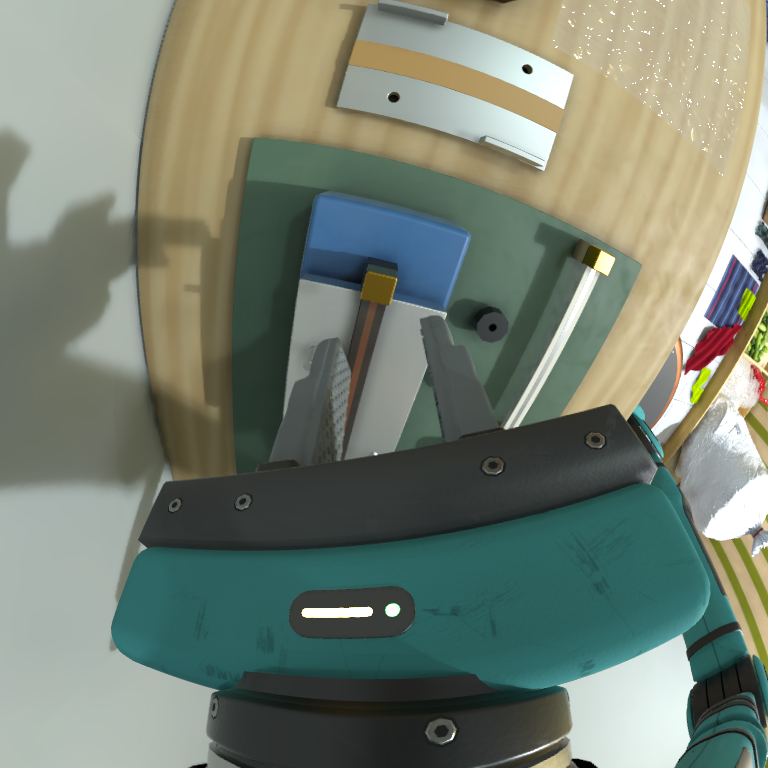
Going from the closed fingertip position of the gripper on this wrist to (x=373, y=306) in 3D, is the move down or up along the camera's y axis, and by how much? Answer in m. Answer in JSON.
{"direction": "up", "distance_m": 0.026}

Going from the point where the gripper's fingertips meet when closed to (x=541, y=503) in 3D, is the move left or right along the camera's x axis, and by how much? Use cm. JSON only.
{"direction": "right", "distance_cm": 2.6}

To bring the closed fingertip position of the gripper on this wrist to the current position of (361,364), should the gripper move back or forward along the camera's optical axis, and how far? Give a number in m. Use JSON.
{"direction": "forward", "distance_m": 0.054}

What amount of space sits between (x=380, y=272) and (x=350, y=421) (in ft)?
0.349

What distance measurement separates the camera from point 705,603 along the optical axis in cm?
2.6

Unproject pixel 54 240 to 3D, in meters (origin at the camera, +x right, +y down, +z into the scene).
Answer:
(-0.210, -0.091, 0.133)

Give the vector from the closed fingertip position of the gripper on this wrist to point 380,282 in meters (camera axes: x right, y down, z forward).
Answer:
(-0.002, -0.034, 0.016)

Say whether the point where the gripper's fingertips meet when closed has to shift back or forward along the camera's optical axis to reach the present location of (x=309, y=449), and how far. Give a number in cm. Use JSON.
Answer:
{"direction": "back", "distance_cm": 5.8}

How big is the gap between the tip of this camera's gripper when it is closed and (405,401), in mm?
84

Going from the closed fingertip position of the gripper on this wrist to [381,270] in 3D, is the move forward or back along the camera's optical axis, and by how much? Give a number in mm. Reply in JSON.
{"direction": "forward", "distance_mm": 19}

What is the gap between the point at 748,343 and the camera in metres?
1.052

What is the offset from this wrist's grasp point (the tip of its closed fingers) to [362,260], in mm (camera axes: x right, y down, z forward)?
(-12, -54, 36)

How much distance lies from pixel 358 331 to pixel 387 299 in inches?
1.16

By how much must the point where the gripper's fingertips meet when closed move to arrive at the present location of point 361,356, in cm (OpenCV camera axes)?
(-1.3, 0.0, 5.1)

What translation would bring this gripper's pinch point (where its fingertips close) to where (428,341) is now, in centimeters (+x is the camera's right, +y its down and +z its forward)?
(1.7, 0.1, -2.6)

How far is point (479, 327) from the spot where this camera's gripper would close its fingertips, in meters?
0.121

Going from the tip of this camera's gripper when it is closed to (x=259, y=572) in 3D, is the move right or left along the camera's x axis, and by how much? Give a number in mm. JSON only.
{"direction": "left", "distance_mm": 21}

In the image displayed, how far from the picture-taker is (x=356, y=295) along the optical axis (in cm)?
18.7

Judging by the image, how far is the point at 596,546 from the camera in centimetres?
4.0
